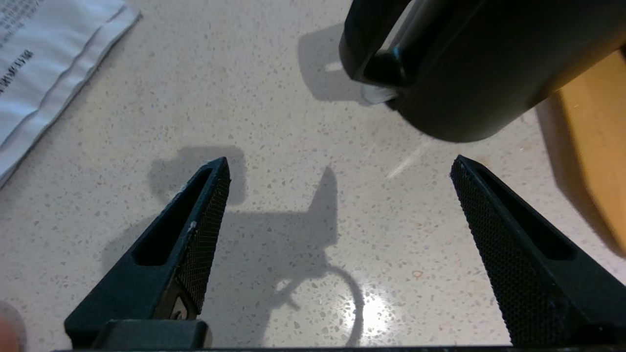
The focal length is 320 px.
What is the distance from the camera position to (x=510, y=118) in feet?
0.849

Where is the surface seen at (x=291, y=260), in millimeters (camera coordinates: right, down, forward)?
(-18, 67, 261)

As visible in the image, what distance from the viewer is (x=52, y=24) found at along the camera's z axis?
0.290m

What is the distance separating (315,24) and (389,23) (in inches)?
6.36

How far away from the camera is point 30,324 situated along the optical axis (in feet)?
0.783

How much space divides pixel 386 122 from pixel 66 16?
0.314 metres

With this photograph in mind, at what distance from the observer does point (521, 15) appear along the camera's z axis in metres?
0.163

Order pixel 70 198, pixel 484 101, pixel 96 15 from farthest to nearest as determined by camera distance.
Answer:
1. pixel 96 15
2. pixel 70 198
3. pixel 484 101

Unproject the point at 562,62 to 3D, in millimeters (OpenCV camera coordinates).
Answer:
(149, -69, 186)

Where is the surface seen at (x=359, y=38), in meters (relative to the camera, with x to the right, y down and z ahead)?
(0.028, -0.085, 0.190)

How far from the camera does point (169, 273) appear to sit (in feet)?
0.262

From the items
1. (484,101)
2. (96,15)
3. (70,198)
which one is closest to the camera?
(484,101)

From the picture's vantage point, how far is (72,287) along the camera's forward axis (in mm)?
246

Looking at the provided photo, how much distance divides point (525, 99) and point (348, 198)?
15.2cm

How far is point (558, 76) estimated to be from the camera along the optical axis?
20.3 cm

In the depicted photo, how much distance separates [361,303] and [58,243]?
24.9cm

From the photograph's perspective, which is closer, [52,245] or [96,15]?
[52,245]

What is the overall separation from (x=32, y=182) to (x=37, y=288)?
8.7 cm

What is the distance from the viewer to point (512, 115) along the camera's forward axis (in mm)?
255

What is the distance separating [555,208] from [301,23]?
0.299 m

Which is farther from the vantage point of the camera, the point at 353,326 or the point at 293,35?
the point at 293,35

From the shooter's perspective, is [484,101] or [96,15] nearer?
[484,101]

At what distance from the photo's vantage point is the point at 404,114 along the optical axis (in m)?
0.292
